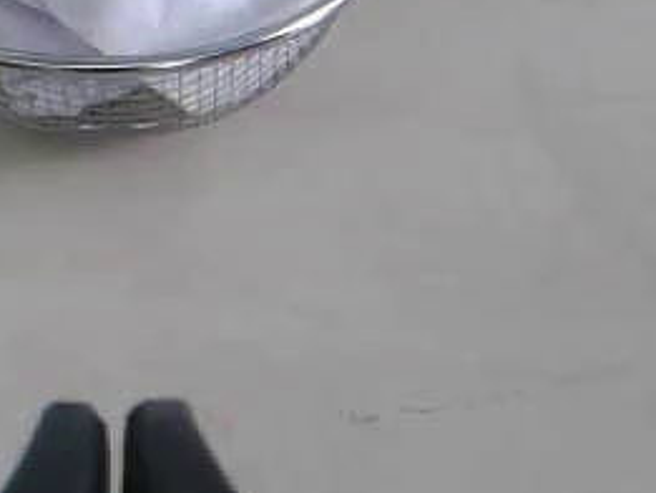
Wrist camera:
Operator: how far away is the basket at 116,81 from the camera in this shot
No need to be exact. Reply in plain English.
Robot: About 38 cm.
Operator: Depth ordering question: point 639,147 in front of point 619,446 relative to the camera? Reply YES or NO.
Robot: NO
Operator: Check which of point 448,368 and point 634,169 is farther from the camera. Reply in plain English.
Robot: Point 634,169 is further.
